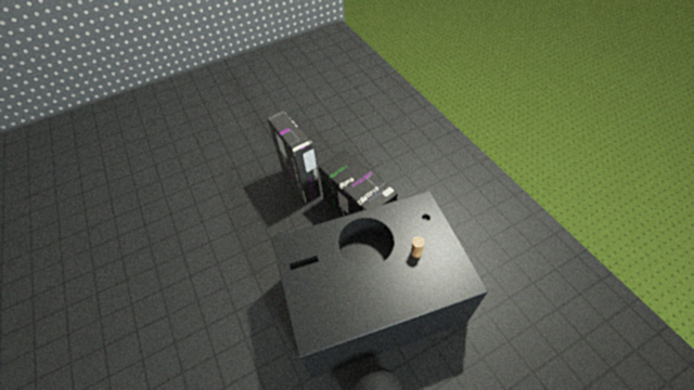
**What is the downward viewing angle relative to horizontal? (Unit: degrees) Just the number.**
54

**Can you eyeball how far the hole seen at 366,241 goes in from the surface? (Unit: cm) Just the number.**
2.8

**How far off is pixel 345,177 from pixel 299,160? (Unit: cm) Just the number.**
5.2

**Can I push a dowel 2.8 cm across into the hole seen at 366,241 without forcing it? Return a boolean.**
True

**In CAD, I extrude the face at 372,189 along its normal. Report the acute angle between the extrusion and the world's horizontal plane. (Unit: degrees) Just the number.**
90

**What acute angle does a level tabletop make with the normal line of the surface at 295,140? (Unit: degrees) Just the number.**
89

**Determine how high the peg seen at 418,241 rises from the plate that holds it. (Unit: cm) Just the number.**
1.8

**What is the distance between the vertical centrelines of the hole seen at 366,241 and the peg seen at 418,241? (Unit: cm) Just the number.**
4.5

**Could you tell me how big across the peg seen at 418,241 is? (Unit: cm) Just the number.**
1.0

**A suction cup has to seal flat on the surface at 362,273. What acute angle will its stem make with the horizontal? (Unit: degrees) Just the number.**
90

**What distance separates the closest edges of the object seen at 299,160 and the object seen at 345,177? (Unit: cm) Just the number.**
0.6

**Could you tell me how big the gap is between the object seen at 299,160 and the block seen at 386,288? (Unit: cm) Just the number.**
8.3

